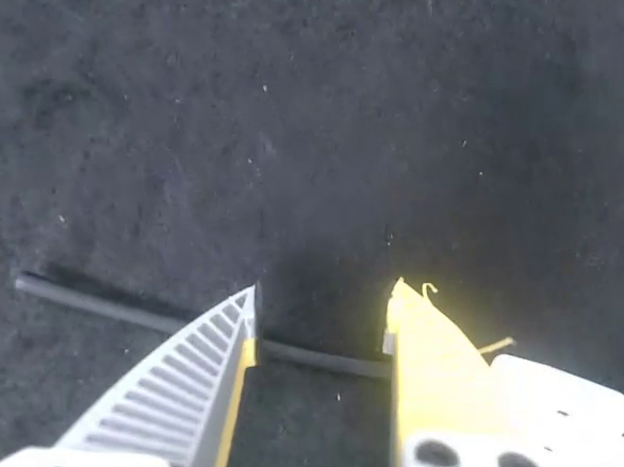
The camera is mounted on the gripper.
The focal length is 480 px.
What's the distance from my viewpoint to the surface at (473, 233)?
approximately 148 mm

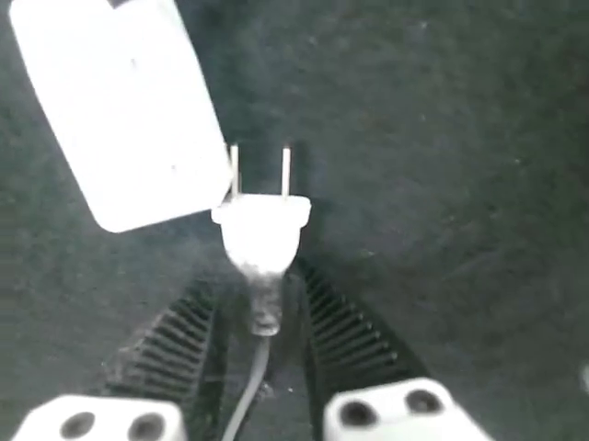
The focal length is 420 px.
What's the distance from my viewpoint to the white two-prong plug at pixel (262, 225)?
approximately 107 mm

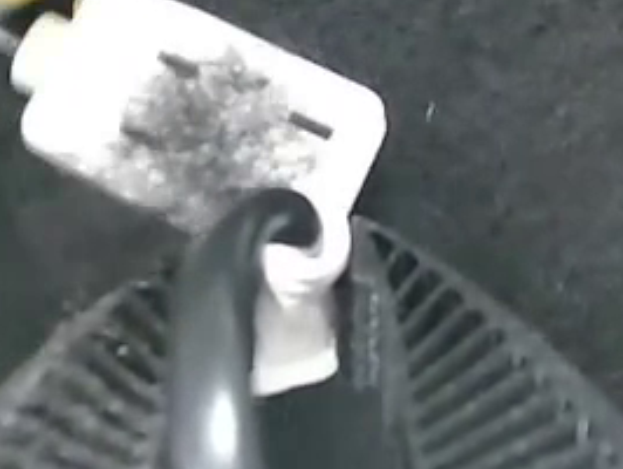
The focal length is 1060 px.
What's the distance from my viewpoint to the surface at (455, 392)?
approximately 103 mm

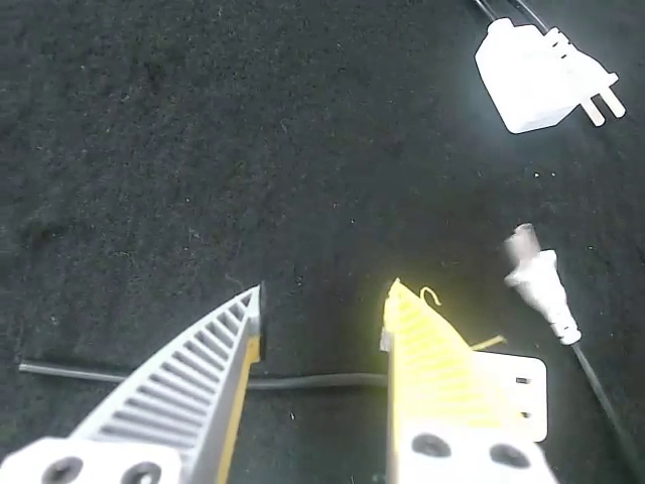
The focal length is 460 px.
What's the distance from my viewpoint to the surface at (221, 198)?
approximately 191 mm

